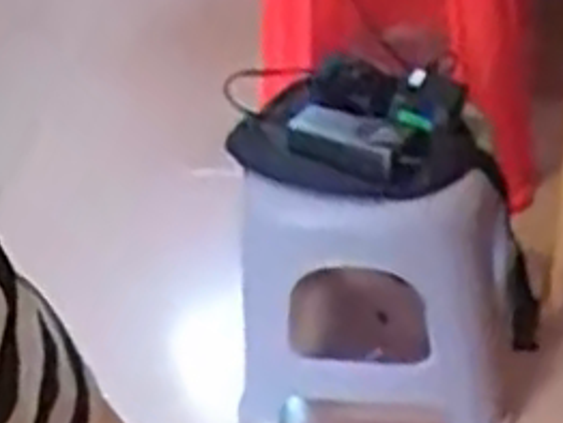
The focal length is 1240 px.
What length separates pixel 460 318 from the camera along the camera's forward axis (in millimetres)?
1317

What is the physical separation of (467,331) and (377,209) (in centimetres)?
17.9

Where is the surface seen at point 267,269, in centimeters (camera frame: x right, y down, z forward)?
(-1.5, 6.3, 136.5)

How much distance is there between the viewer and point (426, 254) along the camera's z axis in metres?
1.28

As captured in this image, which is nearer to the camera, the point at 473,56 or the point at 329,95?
the point at 329,95

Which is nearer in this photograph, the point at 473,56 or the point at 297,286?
the point at 297,286

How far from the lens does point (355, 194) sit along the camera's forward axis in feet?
4.15

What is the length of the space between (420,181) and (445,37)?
37.4cm

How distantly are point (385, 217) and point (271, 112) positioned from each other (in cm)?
18.1

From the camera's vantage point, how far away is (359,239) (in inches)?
50.48

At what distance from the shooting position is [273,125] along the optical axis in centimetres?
132.2

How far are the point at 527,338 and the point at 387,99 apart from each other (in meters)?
0.38

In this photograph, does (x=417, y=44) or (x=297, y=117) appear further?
(x=417, y=44)

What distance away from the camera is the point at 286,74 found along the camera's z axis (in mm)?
1549

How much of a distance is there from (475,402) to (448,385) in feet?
0.12

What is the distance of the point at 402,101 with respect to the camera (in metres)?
1.29

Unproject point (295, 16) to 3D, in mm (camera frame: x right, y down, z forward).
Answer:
(18, -249, 1568)

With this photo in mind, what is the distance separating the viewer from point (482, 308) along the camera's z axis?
1.34 meters

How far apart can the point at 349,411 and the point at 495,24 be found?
548mm

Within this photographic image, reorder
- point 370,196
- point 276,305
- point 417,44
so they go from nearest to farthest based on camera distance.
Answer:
point 370,196, point 276,305, point 417,44

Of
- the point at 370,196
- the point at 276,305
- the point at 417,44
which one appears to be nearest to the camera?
the point at 370,196

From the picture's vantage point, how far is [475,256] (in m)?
1.32

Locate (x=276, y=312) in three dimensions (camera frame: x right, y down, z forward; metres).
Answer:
(-0.006, 0.112, 1.393)
